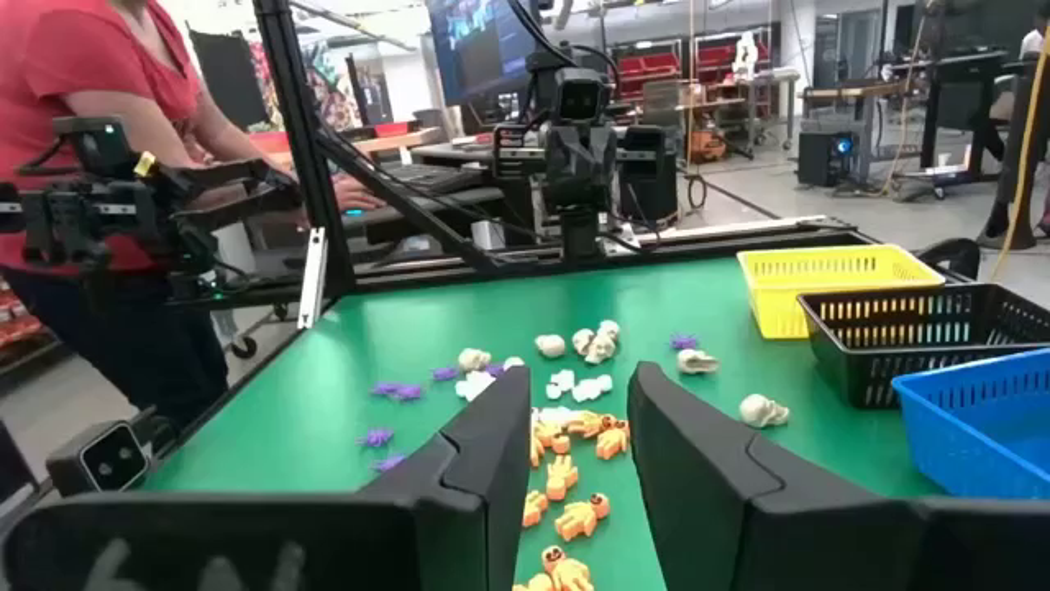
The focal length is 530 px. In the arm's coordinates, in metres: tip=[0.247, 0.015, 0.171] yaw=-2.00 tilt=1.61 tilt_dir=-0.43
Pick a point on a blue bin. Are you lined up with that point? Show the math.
Blue bin: at (975, 404)
Spot straight below the gripper: below the image
Offset right in the image ≈ 0.267 m
Offset up in the image ≈ 0.215 m
Image right, in the arm's axes = (cos(yaw), sin(yaw)) = (cos(-2.00), sin(-2.00)) = (-0.416, -0.909)
Image up, in the arm's axes = (-sin(yaw), cos(yaw)) = (0.909, -0.416)
Move = offset right × image right + offset up × image up = 0.267 × (-0.416, -0.909) + 0.215 × (0.909, -0.416) = (0.084, -0.332) m
New position = tip + move = (0.247, 0.015) + (0.084, -0.332) = (0.331, -0.317) m
Distance to move = √(0.084² + (-0.332)²) = 0.342 m
Lined up (within 0.02 m)? 0.342 ≥ 0.02, so no
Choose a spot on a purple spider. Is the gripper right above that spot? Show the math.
Purple spider: at (378, 437)
Spot straight below the gripper: below the image
Offset right in the image ≈ -0.172 m
Offset up in the image ≈ 0.308 m
Image right, in the arm's axes = (cos(yaw), sin(yaw)) = (cos(-2.00), sin(-2.00)) = (-0.416, -0.909)
Image up, in the arm's axes = (-sin(yaw), cos(yaw)) = (0.909, -0.416)
Move = offset right × image right + offset up × image up = -0.172 × (-0.416, -0.909) + 0.308 × (0.909, -0.416) = (0.352, 0.028) m
New position = tip + move = (0.247, 0.015) + (0.352, 0.028) = (0.599, 0.043) m
Distance to move = √(0.352² + 0.028²) = 0.353 m
Lined up (within 0.02 m)? 0.353 ≥ 0.02, so no
